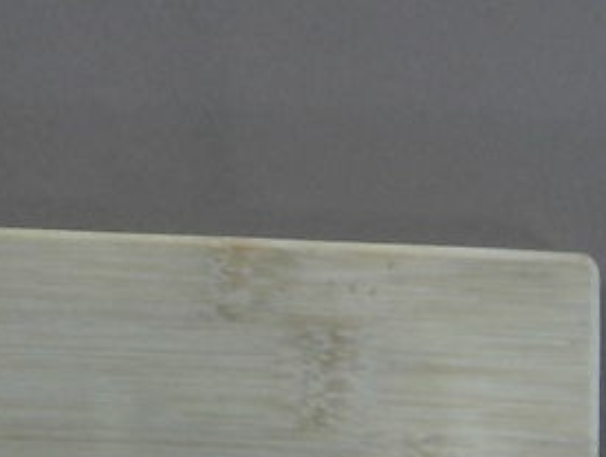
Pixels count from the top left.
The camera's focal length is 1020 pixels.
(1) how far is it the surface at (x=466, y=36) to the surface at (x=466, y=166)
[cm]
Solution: It comes to 2.8 centimetres.
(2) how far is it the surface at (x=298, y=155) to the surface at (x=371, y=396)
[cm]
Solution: It comes to 5.2 centimetres.
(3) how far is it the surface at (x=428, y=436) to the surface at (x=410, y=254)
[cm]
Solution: It comes to 3.3 centimetres.
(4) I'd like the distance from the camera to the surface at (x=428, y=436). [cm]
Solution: Approximately 18.9 centimetres.
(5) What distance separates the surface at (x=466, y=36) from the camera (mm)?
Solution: Roughly 213 millimetres from the viewpoint.
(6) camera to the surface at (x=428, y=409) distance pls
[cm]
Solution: About 19.0 centimetres.
